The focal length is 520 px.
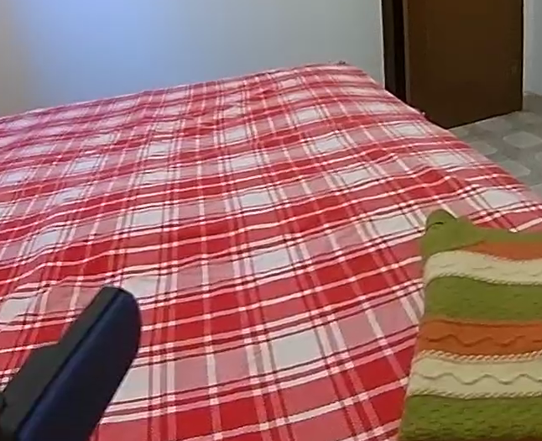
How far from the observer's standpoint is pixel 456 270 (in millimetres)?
459

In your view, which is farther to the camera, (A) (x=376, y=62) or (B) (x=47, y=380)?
(A) (x=376, y=62)

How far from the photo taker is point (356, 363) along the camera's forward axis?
0.45 m

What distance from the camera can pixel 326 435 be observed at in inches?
14.98

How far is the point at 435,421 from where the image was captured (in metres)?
0.34

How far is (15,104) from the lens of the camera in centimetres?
226.1

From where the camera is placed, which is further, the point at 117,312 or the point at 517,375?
the point at 517,375

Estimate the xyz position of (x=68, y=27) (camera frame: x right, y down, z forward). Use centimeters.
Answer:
(-98.3, -86.0, 216.9)

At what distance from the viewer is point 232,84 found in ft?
4.84

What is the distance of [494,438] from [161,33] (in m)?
2.31

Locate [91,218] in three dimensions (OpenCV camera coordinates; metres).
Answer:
(-0.278, 0.004, 0.760)

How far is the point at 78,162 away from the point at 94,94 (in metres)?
1.46

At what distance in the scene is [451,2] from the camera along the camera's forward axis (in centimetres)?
234.3

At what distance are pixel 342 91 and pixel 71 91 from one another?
1.59m

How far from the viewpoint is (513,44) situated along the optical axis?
2533mm

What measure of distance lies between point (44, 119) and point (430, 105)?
1.94 meters
